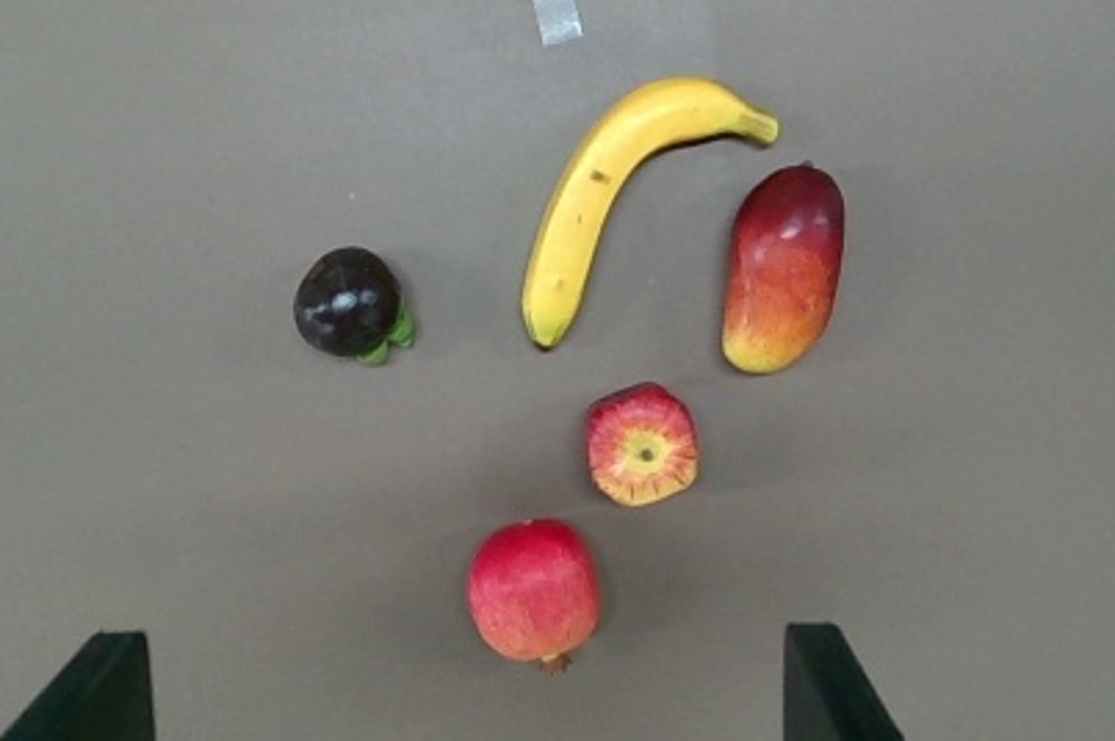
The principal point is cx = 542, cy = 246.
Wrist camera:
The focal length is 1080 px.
<question>Can you work out the 3D position of the banana relative to the camera? Please use x right, y up, z backward and give the numbers in centimeters.</question>
<answer>(7.0, 7.7, -61.4)</answer>
<question>Tell me the coordinates of the pomegranate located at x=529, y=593 in the camera's frame of reference, where the axes are x right, y up, z backward, in centimeters.</question>
<answer>(-0.7, -19.3, -59.7)</answer>
